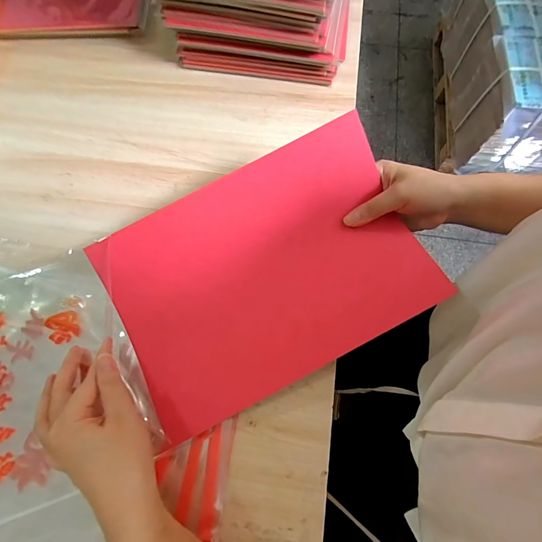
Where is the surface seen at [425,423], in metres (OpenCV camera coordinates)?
(0.122, 0.121, 0.255)

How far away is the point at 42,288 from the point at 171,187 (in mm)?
176

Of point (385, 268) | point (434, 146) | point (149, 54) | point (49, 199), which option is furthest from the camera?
point (434, 146)

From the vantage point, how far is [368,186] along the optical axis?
1.055 feet

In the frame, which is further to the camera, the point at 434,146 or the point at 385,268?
the point at 434,146

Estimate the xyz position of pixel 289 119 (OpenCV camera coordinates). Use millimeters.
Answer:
(24, -196, 417)

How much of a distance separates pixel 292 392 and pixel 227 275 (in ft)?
0.42

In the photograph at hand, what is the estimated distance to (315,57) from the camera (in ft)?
1.34

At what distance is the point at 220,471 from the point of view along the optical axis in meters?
0.28

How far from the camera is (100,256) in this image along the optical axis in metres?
0.32

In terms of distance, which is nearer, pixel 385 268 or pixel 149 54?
pixel 385 268

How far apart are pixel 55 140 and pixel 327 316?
1.330 ft

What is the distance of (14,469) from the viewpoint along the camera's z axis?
284mm

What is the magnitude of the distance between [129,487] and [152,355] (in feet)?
0.37

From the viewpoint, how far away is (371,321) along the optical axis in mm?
305

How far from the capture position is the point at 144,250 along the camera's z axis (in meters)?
0.32

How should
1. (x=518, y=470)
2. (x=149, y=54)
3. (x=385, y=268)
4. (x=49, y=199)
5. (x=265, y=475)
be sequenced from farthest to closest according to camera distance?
1. (x=149, y=54)
2. (x=49, y=199)
3. (x=385, y=268)
4. (x=265, y=475)
5. (x=518, y=470)

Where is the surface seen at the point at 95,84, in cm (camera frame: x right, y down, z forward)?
(-24.5, -26.0, 45.0)

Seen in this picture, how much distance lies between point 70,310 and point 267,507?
0.870 feet

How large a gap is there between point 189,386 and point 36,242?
24.3cm

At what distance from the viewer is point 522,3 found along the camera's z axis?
1.11m

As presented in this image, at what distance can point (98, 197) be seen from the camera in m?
0.38

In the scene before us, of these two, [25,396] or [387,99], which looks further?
[387,99]
